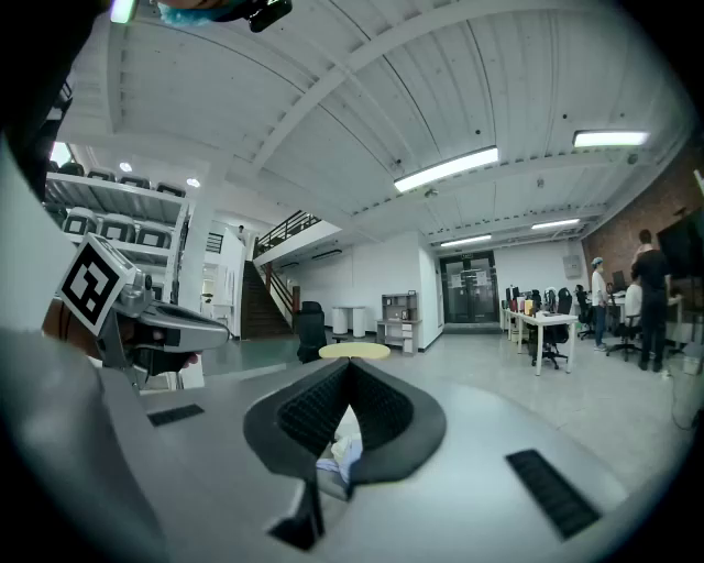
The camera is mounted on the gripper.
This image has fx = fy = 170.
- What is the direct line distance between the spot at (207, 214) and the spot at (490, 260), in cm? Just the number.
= 651.8
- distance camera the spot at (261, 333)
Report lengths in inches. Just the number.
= 138.9
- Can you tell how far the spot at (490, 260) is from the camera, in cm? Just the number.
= 430.8
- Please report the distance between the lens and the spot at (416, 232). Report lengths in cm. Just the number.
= 362.0
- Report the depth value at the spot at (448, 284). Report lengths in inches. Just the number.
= 202.7
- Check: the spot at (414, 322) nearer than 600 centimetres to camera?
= Yes.
